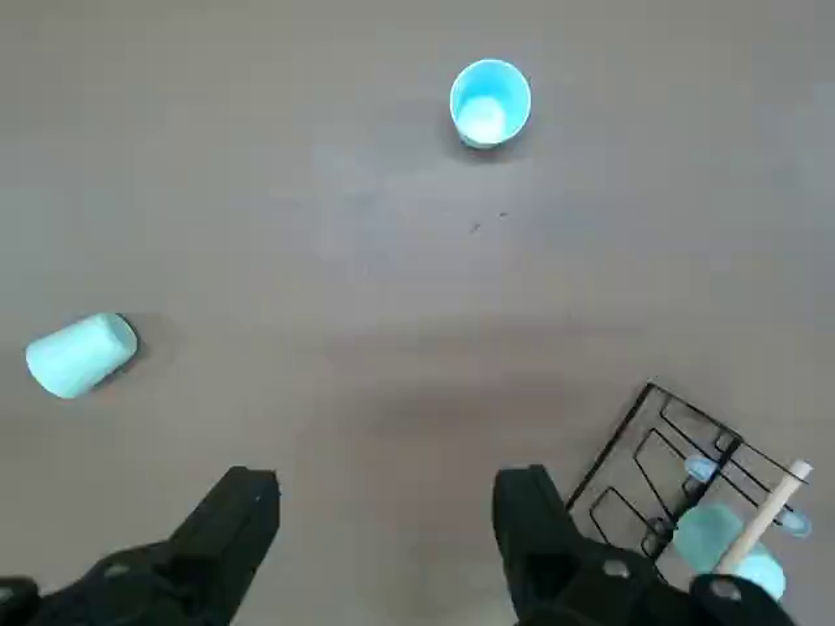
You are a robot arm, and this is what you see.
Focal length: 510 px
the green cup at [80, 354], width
0.071 meters
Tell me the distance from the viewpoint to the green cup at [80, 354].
Approximately 0.534 meters.
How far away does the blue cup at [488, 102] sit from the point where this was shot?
I'd say 0.535 meters.
